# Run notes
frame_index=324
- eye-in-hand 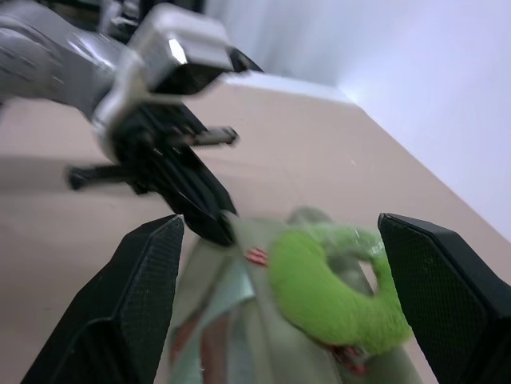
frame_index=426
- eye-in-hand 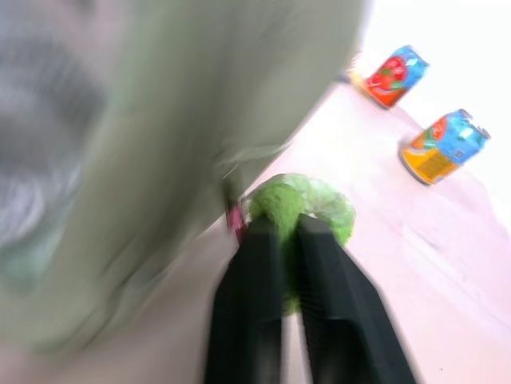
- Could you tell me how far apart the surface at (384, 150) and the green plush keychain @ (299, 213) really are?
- 0.34 m
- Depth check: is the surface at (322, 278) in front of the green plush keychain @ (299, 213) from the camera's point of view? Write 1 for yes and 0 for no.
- 1
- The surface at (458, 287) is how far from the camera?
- 0.29 m
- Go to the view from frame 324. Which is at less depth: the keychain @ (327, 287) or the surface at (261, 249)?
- the keychain @ (327, 287)
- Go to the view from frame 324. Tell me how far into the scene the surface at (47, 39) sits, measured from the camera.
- 0.21 m
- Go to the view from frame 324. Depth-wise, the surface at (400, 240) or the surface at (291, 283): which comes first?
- the surface at (400, 240)
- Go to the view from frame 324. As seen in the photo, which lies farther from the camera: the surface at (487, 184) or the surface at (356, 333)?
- the surface at (487, 184)
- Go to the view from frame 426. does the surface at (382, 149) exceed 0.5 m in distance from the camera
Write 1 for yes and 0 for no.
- 0
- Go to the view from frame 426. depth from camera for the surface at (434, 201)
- 0.38 m
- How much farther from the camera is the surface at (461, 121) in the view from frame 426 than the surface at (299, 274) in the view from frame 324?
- 0.21 m
